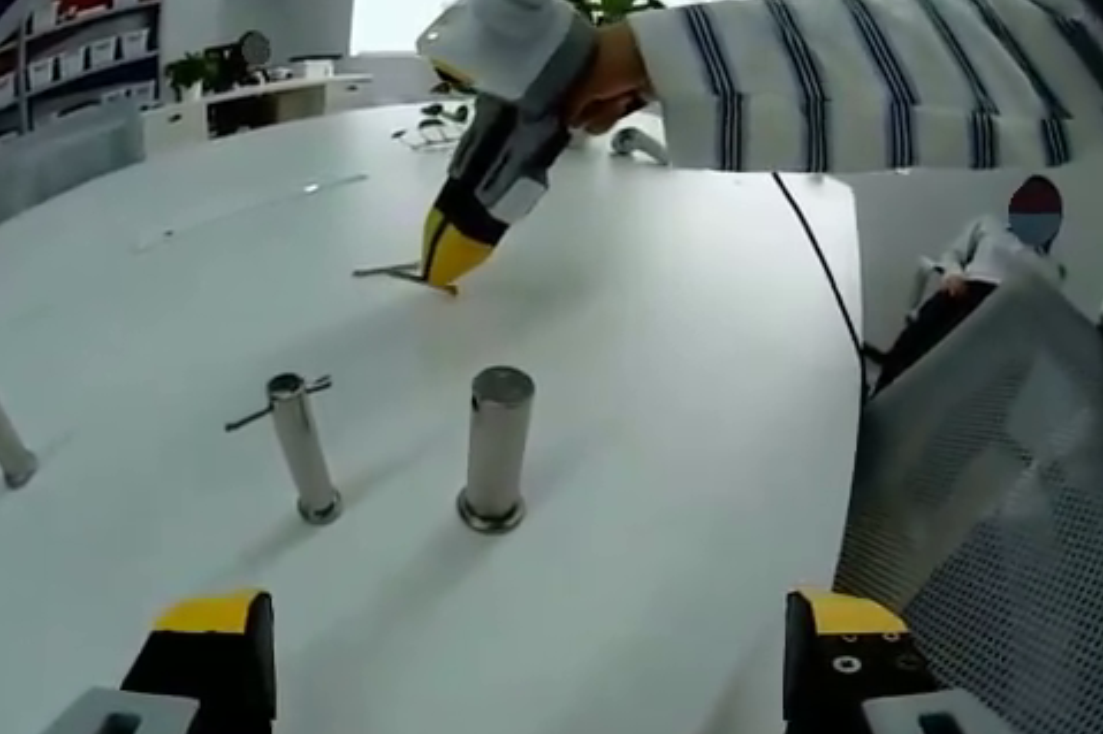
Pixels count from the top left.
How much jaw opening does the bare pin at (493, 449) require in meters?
0.018 meters.
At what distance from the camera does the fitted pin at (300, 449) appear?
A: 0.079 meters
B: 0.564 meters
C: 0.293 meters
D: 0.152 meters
D
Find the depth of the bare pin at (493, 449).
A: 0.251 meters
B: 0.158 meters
B
